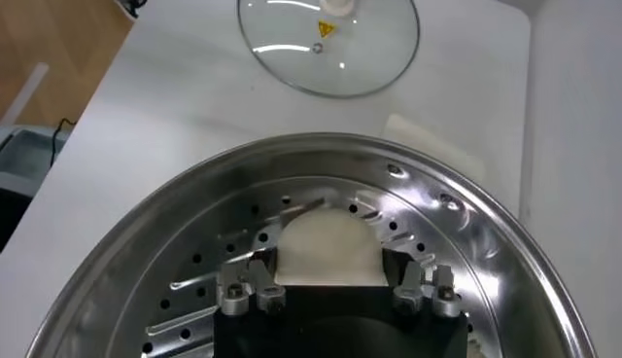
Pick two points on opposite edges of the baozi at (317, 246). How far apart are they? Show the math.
Real size: about 7.7 cm
Endpoints: (277, 246), (381, 246)
Size in the image = 381 - 277 = 104 px
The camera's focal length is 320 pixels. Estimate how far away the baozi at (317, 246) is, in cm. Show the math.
Distance = focal length * real size / size in the image = 320 * 7.7 / 104 = 23.7 cm
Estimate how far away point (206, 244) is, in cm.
23.2
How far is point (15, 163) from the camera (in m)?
0.886
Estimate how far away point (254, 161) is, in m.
0.190
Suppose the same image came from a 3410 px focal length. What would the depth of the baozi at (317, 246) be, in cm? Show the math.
Distance = focal length * real size / size in the image = 3410 * 7.7 / 104 = 252.5 cm
